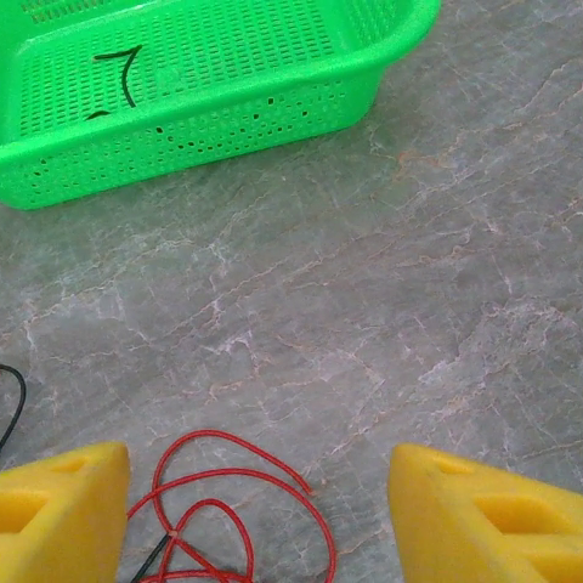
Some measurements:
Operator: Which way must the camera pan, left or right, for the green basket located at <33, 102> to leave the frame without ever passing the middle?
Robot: Right.
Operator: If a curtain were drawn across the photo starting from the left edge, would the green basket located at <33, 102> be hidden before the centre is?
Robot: Yes.
